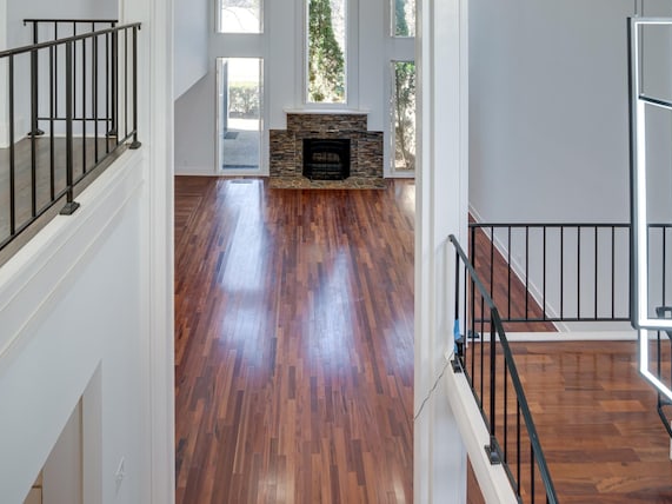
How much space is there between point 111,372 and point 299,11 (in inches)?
525

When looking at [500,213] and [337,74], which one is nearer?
[500,213]

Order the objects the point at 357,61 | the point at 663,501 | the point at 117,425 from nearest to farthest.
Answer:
the point at 663,501, the point at 117,425, the point at 357,61

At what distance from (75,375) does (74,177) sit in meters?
1.06

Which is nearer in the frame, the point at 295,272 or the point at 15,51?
the point at 15,51

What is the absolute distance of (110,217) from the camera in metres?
4.27

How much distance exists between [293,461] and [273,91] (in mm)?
11306

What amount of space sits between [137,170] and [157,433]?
5.34 ft

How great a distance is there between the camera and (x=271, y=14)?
16761mm

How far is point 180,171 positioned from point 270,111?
2.20m

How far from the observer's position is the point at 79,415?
4.28 meters

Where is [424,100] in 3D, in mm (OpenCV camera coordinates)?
(505, -866, 4944)

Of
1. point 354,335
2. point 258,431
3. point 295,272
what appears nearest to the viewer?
point 258,431

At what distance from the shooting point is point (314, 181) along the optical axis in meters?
16.8

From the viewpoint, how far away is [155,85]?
4950 mm

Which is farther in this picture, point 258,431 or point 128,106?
point 258,431

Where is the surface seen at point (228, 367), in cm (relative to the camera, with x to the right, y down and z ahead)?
(-104, 112, 833)

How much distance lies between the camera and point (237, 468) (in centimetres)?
655

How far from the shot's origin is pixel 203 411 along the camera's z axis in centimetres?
746

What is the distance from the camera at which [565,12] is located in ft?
29.0

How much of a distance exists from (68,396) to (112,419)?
0.97 meters

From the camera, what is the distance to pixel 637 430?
15.3 ft

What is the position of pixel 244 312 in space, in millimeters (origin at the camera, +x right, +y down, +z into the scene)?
(-1048, 692, 9818)
